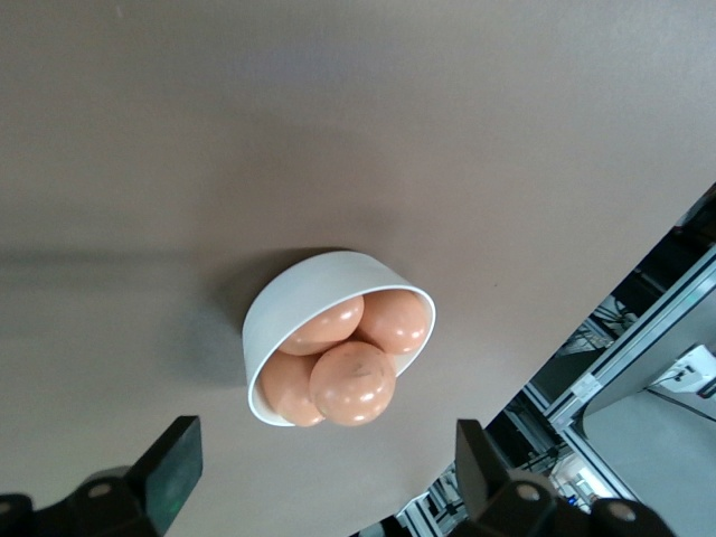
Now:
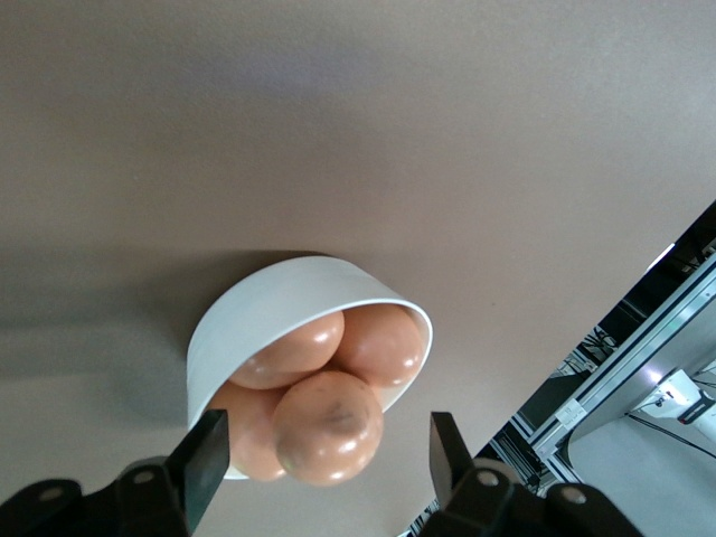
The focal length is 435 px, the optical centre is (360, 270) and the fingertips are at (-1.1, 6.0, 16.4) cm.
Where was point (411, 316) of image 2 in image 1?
[418, 298]
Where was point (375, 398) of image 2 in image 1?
[389, 362]
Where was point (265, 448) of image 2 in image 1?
[305, 399]
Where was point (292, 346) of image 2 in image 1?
[324, 322]
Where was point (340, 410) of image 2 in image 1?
[361, 369]
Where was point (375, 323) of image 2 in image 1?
[389, 304]
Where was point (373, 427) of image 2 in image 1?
[386, 384]
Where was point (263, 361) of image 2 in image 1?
[302, 335]
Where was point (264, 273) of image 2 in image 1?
[300, 266]
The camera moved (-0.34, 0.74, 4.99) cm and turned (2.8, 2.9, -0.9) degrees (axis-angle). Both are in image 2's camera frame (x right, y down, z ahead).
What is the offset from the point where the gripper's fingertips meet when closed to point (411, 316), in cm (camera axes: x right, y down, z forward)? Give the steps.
In image 1: (418, 298)
Lens distortion: small
With the camera's turn undone = (418, 298) rotated by (-2.8, -2.9, 0.9) degrees = (395, 320)
Disparity in x = 395 - 411 = -16 px
Pixels from centre = 395 - 360 = 35 px
Depth = (focal length * move right - pixels from centre * move ahead) / disparity = (435 * (-0.34) - 35 * 4.99) / (-16) = (-147.9 - 174.65) / (-16) = -322.55 / (-16) = 20.2 cm
Right of the camera = (x - centre x) * depth / focal length = (411 - 360) * 20.2 / 435 = 2.4 cm
Down from the camera = (y - centre y) * depth / focal length = (316 - 270) * 20.2 / 435 = 2.1 cm
From the fingertips = (right, down, depth) - fingertips = (2.4, 2.1, 20.2) - (-1.1, 6.0, 16.4) = (3.5, -3.9, 3.8) cm
If I closed now, would that point be between the fingertips? no
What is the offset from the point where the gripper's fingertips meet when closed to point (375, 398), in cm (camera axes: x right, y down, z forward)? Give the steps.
In image 1: (389, 362)
Lens distortion: small
With the camera's turn undone = (389, 362) rotated by (-2.8, -2.9, 0.9) degrees = (366, 385)
Disparity in y = 385 - 398 = -13 px
Pixels from centre = 385 - 270 = 115 px
Depth = (focal length * move down - pixels from centre * move ahead) / disparity = (435 * 0.74 - 115 * 4.99) / (-13) = (321.9 - 573.85) / (-13) = -251.95 / (-13) = 19.4 cm
Right of the camera = (x - centre x) * depth / focal length = (375 - 360) * 19.4 / 435 = 0.7 cm
Down from the camera = (y - centre y) * depth / focal length = (398 - 270) * 19.4 / 435 = 5.7 cm
From the fingertips = (right, down, depth) - fingertips = (0.7, 5.7, 19.4) - (-1.1, 6.0, 16.4) = (1.8, -0.3, 3.0) cm
If I closed now, would that point be between the fingertips? no
